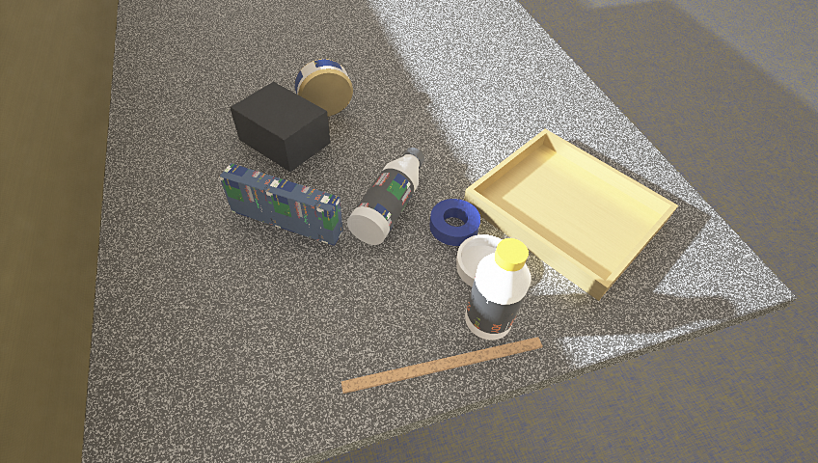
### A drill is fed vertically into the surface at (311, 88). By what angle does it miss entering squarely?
about 90°

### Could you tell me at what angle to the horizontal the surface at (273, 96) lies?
about 0°

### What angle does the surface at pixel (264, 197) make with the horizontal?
about 90°

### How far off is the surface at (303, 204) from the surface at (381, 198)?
about 95 millimeters

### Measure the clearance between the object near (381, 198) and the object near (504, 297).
about 128 millimeters

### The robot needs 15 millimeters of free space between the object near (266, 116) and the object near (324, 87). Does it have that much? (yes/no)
no

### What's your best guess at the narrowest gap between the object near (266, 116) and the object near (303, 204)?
about 69 millimeters

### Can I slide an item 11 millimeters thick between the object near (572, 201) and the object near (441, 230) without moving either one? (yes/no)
no

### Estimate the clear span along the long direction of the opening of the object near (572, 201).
about 200 millimeters

